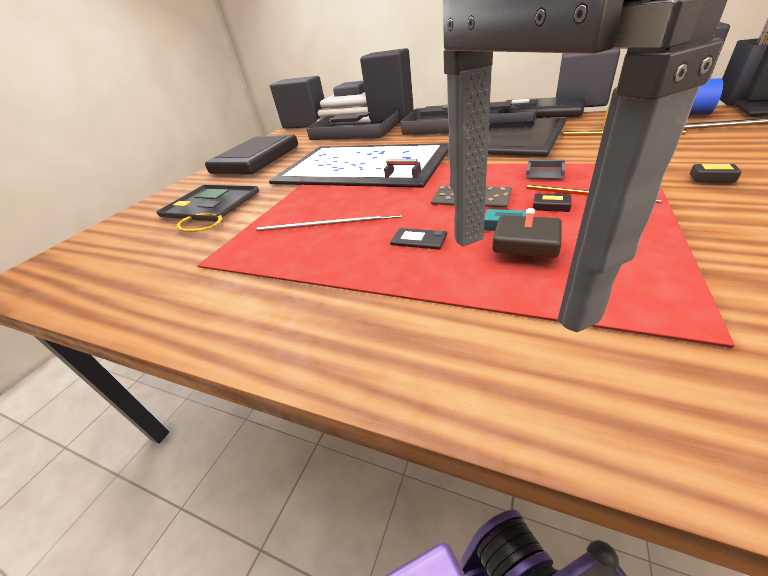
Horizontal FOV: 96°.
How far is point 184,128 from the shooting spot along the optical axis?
2.243 meters

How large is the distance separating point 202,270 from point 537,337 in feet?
2.276

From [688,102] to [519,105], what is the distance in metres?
1.448

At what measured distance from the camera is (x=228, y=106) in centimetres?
253.1

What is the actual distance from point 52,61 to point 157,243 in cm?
151.3

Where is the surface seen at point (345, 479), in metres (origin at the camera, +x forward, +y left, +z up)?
(1.092, 0.122, -0.609)

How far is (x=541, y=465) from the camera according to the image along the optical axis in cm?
36.0

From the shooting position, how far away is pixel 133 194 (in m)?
2.011

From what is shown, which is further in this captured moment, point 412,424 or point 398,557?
point 398,557

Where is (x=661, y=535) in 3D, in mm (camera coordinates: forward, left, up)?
(322, -260, -232)

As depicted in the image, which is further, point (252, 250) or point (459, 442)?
point (252, 250)

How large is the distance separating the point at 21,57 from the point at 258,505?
83.78 inches

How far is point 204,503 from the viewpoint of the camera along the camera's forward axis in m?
1.094

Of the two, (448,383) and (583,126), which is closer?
(448,383)

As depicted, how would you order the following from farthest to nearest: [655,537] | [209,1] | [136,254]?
[209,1], [136,254], [655,537]

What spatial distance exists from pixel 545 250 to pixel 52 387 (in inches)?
84.19

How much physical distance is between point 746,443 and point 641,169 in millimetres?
423

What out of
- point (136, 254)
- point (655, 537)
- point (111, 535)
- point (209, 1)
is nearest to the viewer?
point (655, 537)

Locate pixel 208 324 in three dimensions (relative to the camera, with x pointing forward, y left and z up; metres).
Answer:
(0.618, 0.316, -0.066)

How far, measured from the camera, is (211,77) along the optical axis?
7.787 feet

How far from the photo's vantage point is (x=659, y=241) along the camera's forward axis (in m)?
0.612

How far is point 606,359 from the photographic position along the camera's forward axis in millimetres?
448

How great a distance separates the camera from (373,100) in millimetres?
1483
